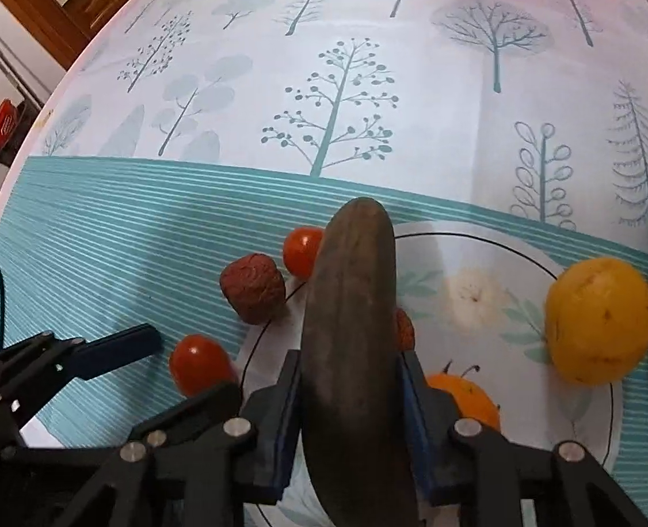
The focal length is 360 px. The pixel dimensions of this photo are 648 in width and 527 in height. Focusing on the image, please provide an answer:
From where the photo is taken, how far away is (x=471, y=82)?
19.0cm

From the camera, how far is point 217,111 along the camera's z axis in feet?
0.75

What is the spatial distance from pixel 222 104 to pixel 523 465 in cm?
26.3

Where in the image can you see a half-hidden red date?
[405, 326]

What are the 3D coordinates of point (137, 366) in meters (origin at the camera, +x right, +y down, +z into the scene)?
(-0.113, 0.061, 0.185)

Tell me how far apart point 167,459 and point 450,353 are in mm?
126

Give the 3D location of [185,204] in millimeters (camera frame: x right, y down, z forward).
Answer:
(-89, -37, 210)

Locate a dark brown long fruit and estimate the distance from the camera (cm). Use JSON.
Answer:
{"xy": [349, 379], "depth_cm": 8.8}

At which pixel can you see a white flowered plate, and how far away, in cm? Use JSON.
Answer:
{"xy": [522, 251], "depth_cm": 15.4}

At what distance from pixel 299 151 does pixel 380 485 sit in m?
0.18

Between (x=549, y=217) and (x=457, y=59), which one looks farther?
(x=457, y=59)

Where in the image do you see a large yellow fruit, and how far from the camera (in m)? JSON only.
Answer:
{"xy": [603, 322], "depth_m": 0.096}

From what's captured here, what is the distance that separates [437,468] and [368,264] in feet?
0.20

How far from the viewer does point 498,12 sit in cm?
20.7

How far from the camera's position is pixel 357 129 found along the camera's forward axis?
19.6 centimetres

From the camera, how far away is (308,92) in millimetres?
215

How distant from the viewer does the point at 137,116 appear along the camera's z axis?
255mm

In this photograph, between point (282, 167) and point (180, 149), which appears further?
point (180, 149)

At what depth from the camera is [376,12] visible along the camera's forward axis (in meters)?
0.23

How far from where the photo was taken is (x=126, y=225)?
0.22m

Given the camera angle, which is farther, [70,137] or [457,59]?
[70,137]
